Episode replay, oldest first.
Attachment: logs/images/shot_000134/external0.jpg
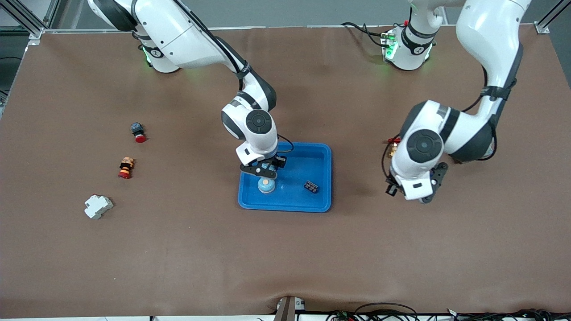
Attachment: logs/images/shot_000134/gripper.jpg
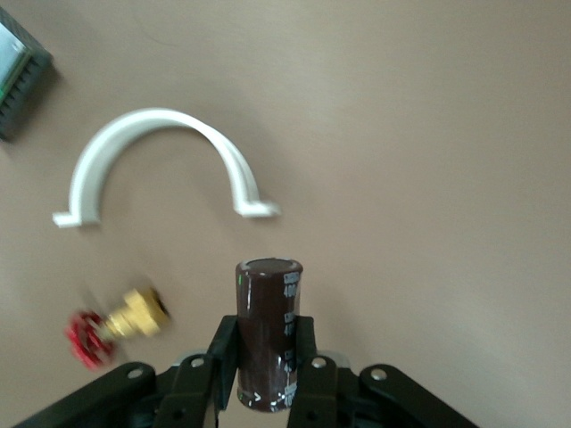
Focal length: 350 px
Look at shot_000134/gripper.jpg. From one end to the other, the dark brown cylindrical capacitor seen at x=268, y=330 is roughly 6.5 centimetres.
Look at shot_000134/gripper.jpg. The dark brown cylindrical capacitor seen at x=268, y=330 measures 2.4 centimetres across.
